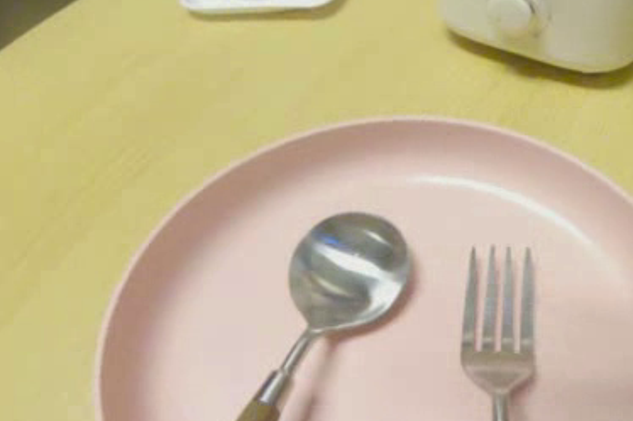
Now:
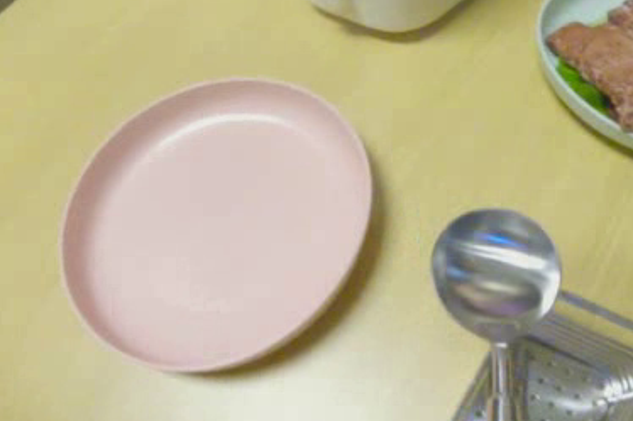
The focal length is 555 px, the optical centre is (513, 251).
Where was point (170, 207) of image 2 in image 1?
[307, 322]
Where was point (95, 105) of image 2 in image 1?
[138, 163]
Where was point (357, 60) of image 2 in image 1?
[548, 104]
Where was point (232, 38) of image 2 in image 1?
[348, 74]
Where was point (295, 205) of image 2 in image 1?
[547, 311]
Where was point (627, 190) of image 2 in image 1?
out of view
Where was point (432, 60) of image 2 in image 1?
out of view
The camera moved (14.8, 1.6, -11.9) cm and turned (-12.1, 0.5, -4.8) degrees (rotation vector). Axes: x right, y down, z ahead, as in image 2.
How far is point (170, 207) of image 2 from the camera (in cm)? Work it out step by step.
Same point in image 1: (307, 322)
Lens distortion: too large to triangulate
Depth: about 31.7 cm
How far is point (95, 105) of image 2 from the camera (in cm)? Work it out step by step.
Same point in image 1: (138, 163)
Lens distortion: too large to triangulate
Depth: about 35.0 cm
